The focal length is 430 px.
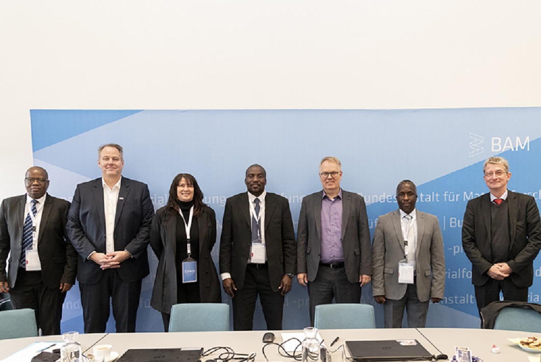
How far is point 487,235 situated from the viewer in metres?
3.83

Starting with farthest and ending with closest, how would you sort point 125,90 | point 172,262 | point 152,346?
point 125,90 → point 172,262 → point 152,346

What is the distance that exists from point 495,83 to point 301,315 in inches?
127

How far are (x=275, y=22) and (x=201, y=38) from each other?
0.79 meters

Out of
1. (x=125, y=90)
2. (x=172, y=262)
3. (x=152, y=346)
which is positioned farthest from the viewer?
(x=125, y=90)

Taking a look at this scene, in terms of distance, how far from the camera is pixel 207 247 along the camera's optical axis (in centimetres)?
383

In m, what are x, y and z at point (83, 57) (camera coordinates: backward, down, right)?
(-4.42, -1.27, -1.92)

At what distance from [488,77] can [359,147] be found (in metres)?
1.57

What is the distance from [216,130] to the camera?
14.7 feet

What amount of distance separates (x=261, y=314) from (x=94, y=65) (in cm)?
311

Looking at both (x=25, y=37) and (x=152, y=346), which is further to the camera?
(x=25, y=37)

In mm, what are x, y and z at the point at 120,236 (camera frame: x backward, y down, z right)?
(-3916, 511, -1375)

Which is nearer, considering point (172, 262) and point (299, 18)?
point (172, 262)

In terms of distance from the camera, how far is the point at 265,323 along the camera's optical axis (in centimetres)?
452

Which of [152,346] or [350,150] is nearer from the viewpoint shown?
[152,346]

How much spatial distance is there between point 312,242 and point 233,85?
1.82m

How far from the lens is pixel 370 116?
4543 millimetres

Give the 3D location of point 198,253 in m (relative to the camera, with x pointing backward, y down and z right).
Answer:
(-3.81, 0.65, -0.64)

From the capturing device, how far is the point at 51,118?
14.4 feet

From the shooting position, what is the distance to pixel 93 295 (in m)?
3.92

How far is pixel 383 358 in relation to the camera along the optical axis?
2217 millimetres

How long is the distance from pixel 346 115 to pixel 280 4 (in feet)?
4.39

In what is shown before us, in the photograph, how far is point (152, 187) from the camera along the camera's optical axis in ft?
14.6
